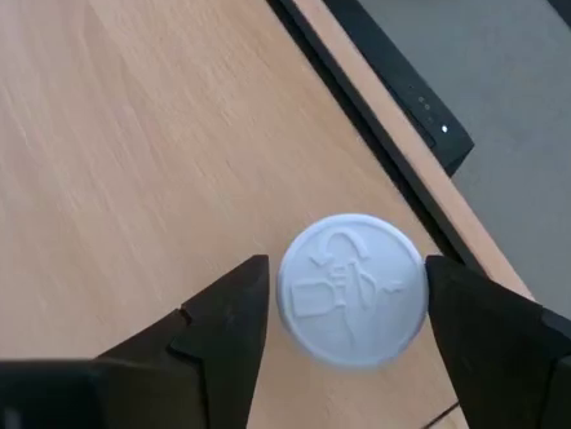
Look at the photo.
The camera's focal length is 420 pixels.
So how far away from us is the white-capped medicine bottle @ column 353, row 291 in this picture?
About 99 mm.
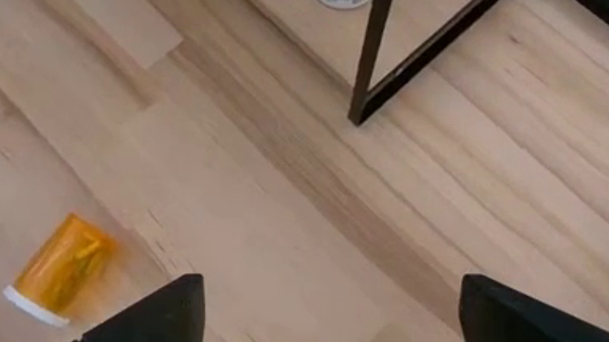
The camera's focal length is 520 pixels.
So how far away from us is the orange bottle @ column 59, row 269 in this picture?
About 338 mm.
